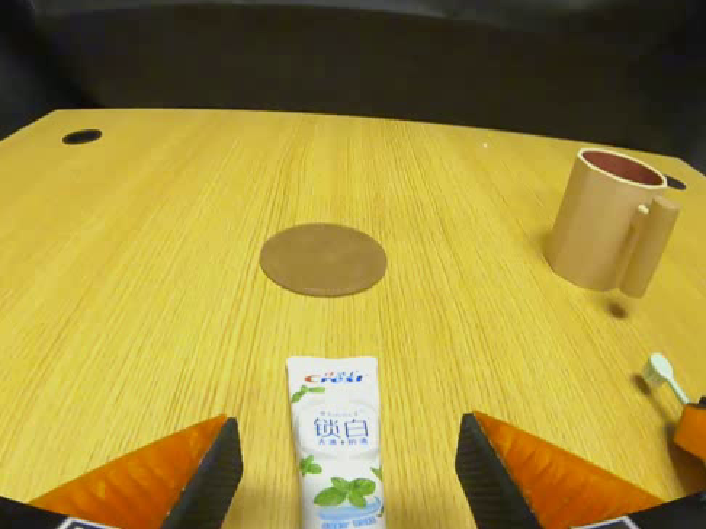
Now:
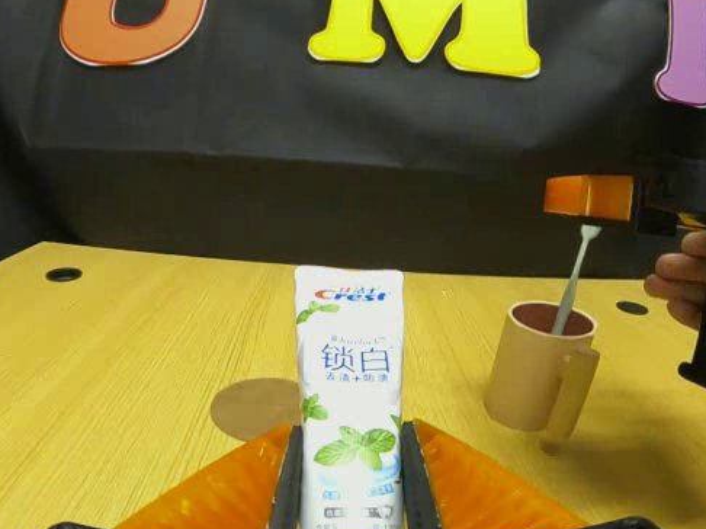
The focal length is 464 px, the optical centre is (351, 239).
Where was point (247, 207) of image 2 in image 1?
[278, 60]
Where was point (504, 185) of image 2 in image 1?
[551, 42]
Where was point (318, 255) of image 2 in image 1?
[359, 104]
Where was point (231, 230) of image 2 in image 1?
[261, 85]
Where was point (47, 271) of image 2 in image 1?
[63, 135]
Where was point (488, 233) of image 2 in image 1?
[529, 96]
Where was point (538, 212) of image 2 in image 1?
[586, 73]
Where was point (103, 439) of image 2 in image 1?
[145, 300]
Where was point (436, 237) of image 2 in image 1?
[476, 96]
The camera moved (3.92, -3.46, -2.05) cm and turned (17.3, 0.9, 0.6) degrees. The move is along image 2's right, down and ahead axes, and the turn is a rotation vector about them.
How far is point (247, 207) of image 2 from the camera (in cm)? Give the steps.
Same point in image 1: (278, 60)
Lens distortion: too large to triangulate
Depth by eye ≈ 64.4 cm
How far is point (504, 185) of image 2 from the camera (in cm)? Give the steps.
Same point in image 1: (551, 42)
Lens distortion: too large to triangulate
Depth by eye ≈ 65.2 cm
